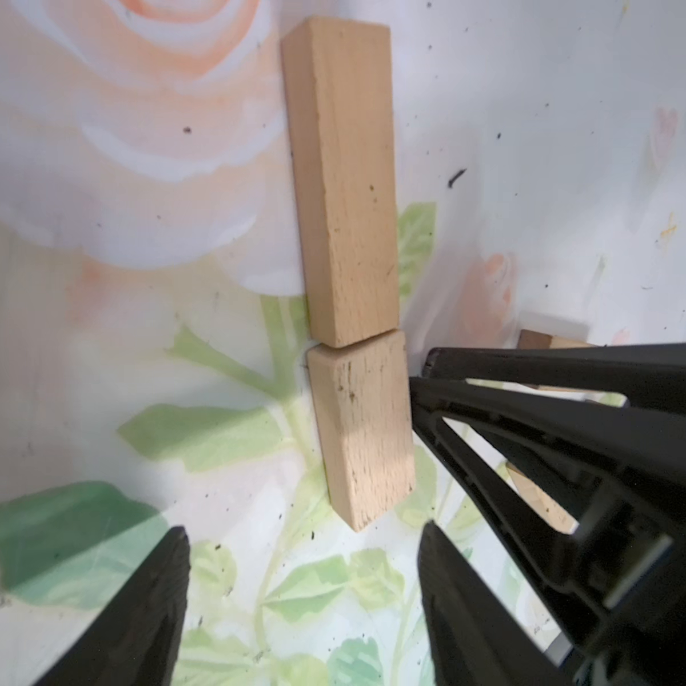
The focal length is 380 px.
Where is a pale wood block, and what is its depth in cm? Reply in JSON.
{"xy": [337, 55], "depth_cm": 9.0}
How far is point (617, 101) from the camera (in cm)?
19.2
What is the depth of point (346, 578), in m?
0.15
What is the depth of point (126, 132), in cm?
8.4
